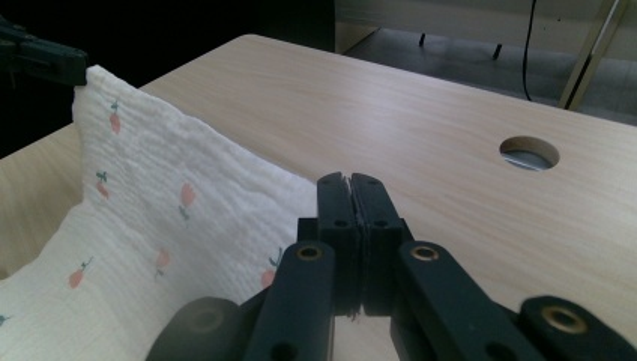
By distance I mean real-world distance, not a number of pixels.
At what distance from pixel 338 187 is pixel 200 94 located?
459mm

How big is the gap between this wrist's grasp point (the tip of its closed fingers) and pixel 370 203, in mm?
25

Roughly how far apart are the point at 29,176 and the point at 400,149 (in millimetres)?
457

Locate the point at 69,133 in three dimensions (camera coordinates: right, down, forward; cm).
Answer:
(-36.4, -6.9, 47.5)

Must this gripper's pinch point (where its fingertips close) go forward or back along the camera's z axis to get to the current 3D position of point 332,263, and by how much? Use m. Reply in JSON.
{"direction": "back", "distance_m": 0.047}

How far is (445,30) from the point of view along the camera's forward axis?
1354 mm

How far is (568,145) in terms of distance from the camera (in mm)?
305

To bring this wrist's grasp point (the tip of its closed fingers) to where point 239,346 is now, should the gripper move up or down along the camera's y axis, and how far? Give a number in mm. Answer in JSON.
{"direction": "down", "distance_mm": 20}

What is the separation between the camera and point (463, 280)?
0.06 m

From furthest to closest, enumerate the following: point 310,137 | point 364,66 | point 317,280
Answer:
point 364,66, point 310,137, point 317,280

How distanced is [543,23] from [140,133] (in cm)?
138.9

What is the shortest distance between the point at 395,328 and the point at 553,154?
1.023ft

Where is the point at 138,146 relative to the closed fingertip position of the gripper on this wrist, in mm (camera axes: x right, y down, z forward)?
(-139, -31, 124)

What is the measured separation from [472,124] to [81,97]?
1.203ft

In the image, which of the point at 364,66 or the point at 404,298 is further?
the point at 364,66

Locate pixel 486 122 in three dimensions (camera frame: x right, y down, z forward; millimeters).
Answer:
(179, -61, 347)

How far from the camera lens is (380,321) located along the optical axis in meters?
0.22

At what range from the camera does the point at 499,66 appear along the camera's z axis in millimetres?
1577

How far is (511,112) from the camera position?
35.2 cm

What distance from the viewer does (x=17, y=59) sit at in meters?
0.25

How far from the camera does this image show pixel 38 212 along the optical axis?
14.08 inches

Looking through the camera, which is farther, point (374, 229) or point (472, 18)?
point (472, 18)

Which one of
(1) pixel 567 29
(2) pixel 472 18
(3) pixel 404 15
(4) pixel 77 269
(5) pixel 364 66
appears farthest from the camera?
(3) pixel 404 15

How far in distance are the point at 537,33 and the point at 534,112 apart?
109.6 centimetres

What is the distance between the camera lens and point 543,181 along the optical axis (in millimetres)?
280

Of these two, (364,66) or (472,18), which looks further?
(472,18)

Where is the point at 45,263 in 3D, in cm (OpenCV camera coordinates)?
(-24.9, 7.7, 29.7)
